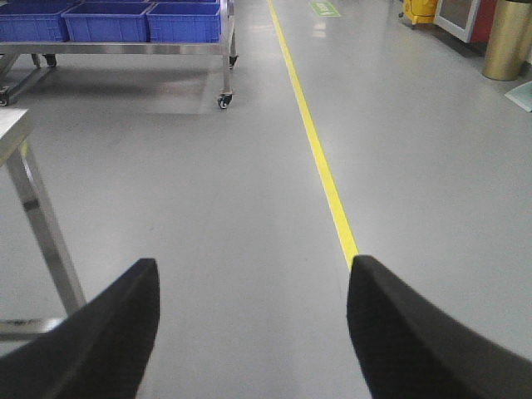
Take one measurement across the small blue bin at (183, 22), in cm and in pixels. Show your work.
Actual span ≈ 41.0 cm
Edge pixels: (148, 22), (219, 22)
Span in the image = 219 - 148 = 71 px
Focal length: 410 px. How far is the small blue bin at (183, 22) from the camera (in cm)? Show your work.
Depth = focal length · actual span / span in the image = 410 · 41.0 / 71 = 236.8 cm
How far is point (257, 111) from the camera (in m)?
2.544
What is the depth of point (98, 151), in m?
2.133
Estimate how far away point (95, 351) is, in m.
0.072
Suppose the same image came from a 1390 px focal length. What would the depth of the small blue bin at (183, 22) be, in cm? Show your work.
Depth = focal length · actual span / span in the image = 1390 · 41.0 / 71 = 802.7 cm
